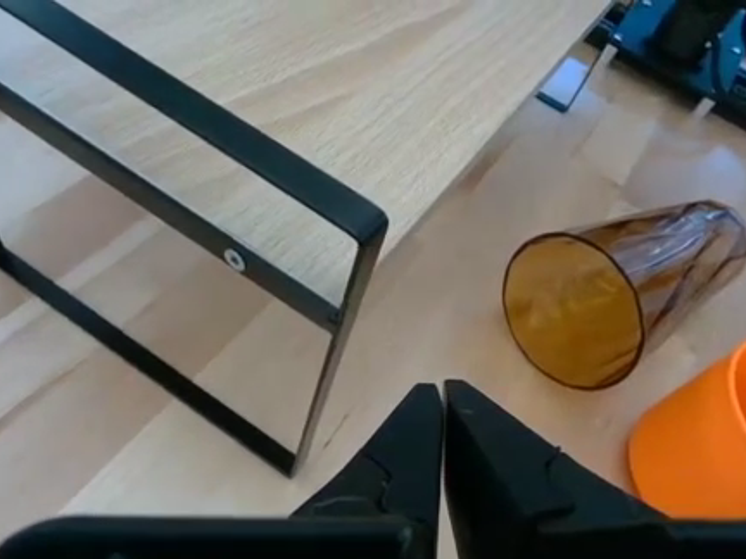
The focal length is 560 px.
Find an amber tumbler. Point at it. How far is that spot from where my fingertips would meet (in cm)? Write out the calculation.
Where the fingertips would meet: at (428, 413), depth ≈ 11.0 cm
Amber tumbler: at (606, 282), depth ≈ 29.5 cm
Forward = object depth - fingertip depth = 29.5 - 11.0 = 18.5 cm
Right of the fingertips ≈ 11.2 cm
Down from the fingertips ≈ -3.7 cm
Total distance = √(forward² + right² + down²) = √(18.5² + 11.2² + (-3.7)²) = 21.9 cm
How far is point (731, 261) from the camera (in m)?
0.335
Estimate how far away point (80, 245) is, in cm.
30.5
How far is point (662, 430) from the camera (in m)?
0.280
